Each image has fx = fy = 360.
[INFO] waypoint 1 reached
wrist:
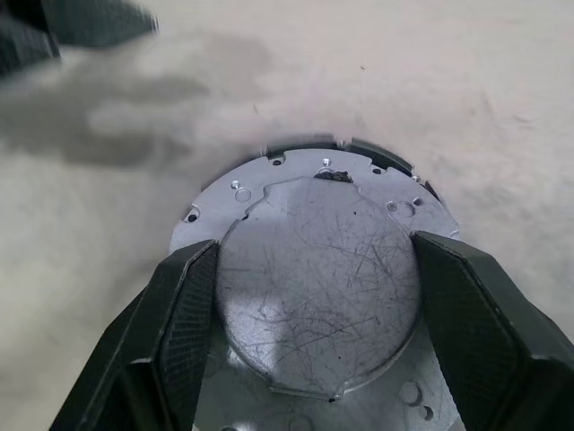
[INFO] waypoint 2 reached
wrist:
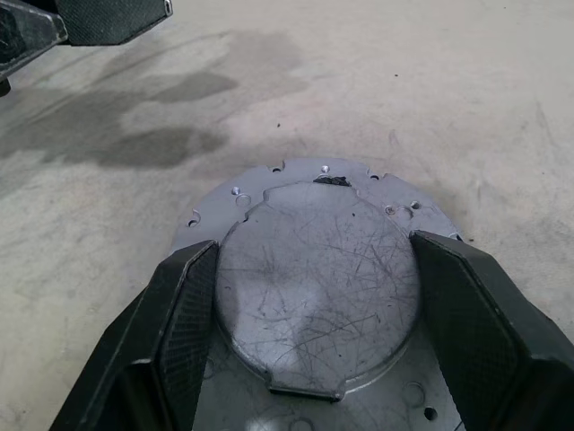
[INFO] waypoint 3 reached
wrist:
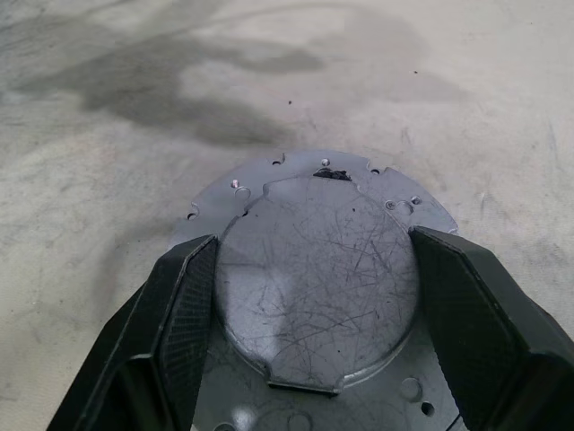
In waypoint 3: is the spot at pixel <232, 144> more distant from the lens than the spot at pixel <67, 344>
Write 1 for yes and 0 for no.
1
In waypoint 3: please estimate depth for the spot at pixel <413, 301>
I'd say 92 mm.
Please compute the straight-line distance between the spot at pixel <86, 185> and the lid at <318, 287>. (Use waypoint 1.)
Close to 141 mm.
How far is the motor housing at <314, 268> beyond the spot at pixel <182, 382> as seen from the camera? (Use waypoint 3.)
28 mm, approximately.
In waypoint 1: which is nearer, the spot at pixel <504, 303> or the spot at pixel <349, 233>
It's the spot at pixel <504, 303>.
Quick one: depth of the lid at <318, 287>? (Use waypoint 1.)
Estimated at 93 mm.
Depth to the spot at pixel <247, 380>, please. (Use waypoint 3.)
About 86 mm.
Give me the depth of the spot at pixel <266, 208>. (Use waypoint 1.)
It's 107 mm away.
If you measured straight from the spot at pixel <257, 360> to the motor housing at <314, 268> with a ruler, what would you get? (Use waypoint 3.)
Around 27 mm.
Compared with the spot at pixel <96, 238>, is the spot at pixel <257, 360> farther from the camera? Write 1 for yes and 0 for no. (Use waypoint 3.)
0
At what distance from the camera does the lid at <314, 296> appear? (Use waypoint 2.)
Depth: 92 mm.
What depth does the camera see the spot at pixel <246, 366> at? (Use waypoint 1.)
Somewhere near 89 mm.
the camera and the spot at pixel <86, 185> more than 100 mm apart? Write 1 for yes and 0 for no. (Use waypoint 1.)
1
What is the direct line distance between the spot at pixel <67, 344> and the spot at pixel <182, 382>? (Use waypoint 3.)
I get 68 mm.
